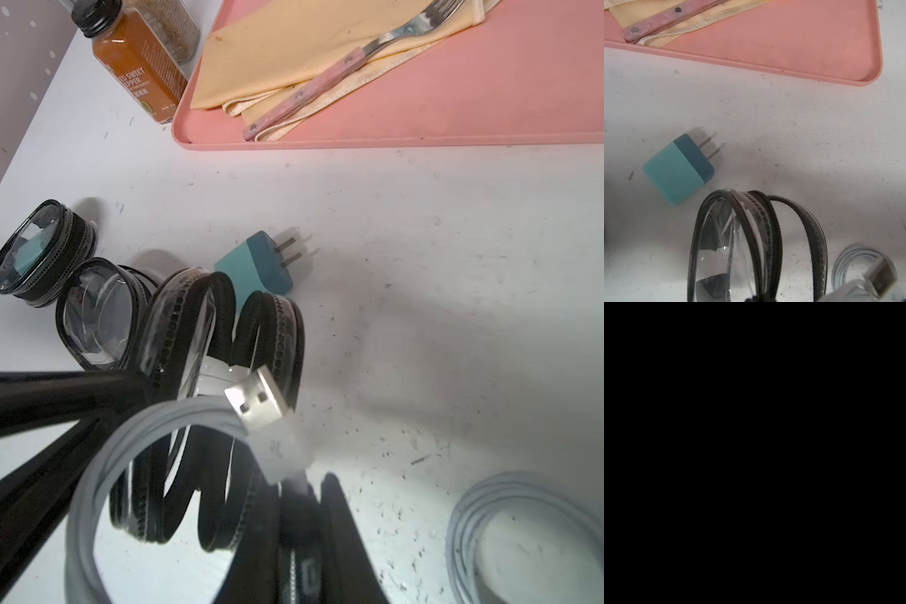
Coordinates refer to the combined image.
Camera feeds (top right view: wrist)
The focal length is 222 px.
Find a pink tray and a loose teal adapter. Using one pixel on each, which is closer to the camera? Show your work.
Pink tray: at (836, 42), depth ≈ 27.4 cm
Loose teal adapter: at (677, 169), depth ≈ 18.3 cm
Compare the depths: 18.3 < 27.4
Closer to the camera: loose teal adapter
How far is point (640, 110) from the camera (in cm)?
20.9
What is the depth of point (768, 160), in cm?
23.1
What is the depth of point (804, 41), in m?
0.262
